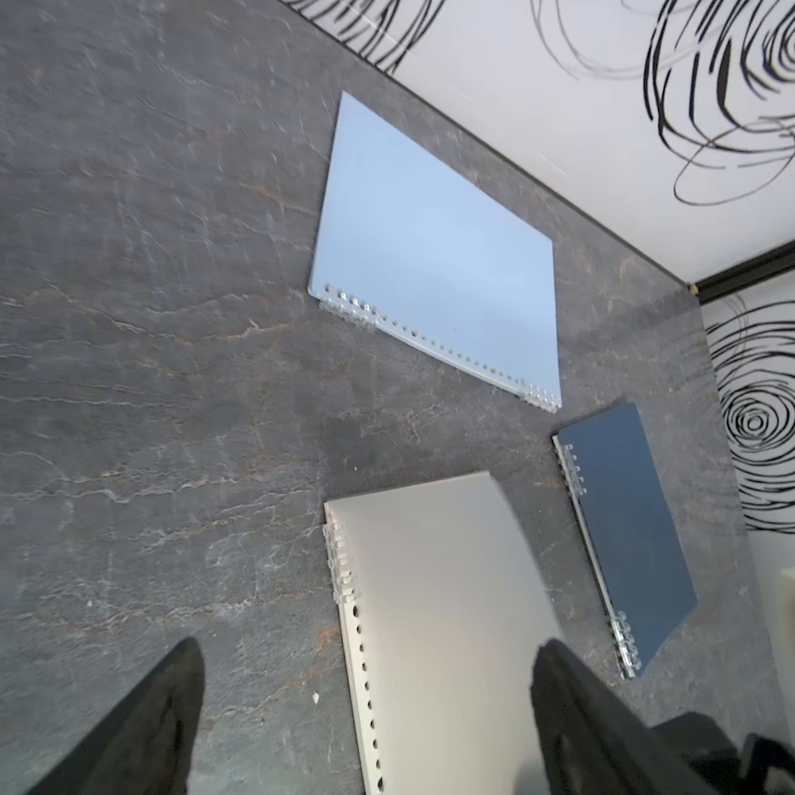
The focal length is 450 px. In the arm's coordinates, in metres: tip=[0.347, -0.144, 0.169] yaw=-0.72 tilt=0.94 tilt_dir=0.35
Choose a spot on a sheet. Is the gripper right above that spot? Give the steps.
Sheet: pixel (428, 605)
Going straight down, the gripper lands at: (195, 600)
Offset right in the image ~ 0.148 m
Offset up in the image ~ -0.010 m
Image right, in the arm's axes = (cos(yaw), sin(yaw)) = (cos(-0.72), sin(-0.72)) = (0.752, -0.659)
Image up, in the arm's axes = (-sin(yaw), cos(yaw)) = (0.659, 0.752)
Move = offset right * image right + offset up * image up = 0.148 * (0.752, -0.659) + (-0.010) * (0.659, 0.752) = (0.105, -0.105) m
Goal = tip + move = (0.347, -0.144) + (0.105, -0.105) = (0.452, -0.249) m
Distance to move = sqrt(0.105**2 + (-0.105)**2) = 0.148 m
Lined up (within 0.02 m)? 0.148 >= 0.02, so no
